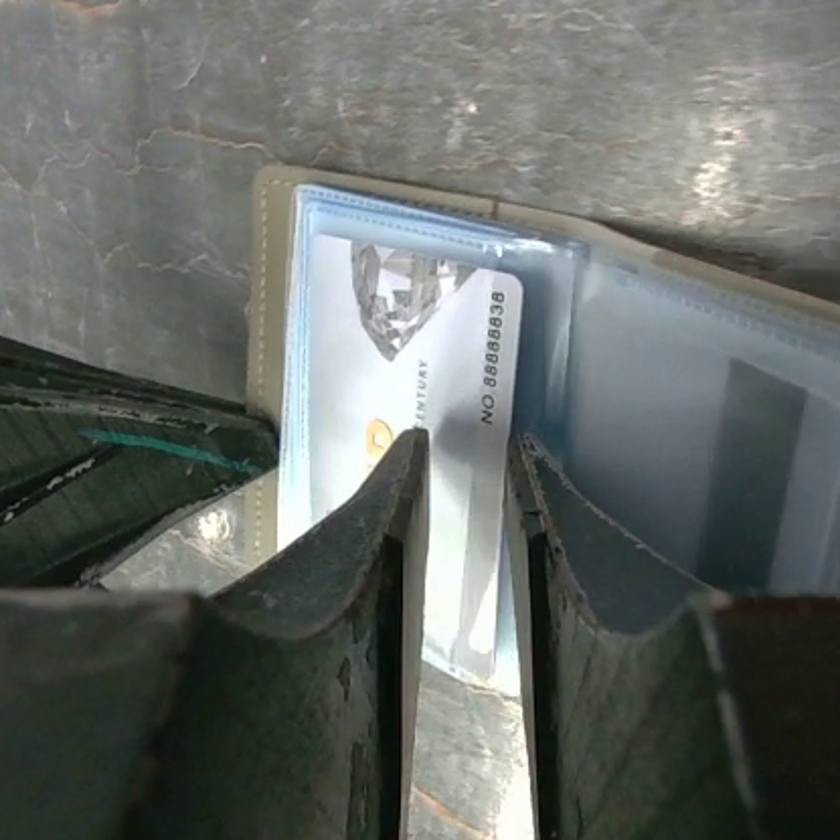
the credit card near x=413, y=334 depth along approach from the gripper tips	2 centimeters
